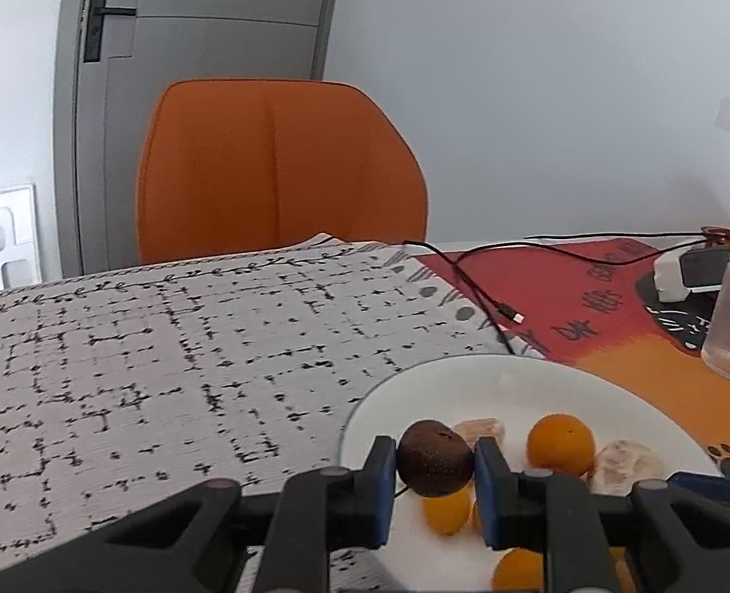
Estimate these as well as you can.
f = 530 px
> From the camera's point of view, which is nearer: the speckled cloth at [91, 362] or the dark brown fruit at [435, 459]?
the dark brown fruit
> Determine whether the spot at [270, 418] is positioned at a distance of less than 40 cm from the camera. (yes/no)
yes
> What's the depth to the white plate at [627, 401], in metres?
0.289 m
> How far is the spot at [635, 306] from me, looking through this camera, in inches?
20.9 in
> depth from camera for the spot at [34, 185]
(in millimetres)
1334 mm
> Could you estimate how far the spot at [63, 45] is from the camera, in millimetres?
1196 mm
